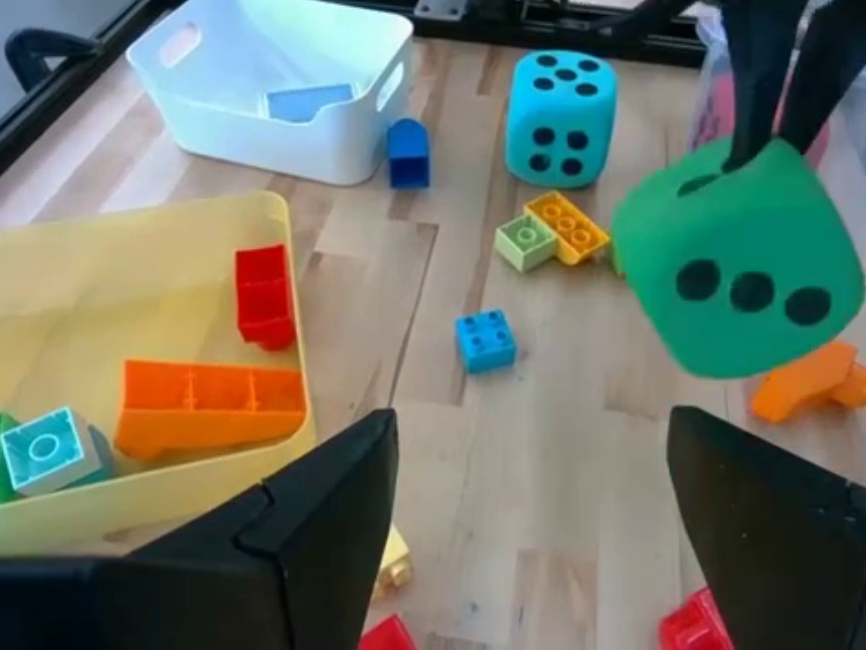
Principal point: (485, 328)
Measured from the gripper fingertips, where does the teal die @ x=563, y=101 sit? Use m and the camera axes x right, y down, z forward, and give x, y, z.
[0.047, -0.186, 0.324]
